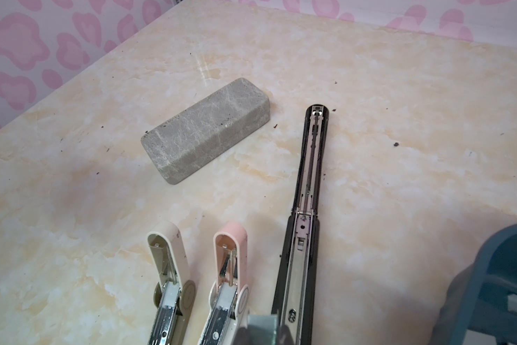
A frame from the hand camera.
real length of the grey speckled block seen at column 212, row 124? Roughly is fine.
16cm

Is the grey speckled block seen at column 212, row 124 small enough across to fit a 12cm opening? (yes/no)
Yes

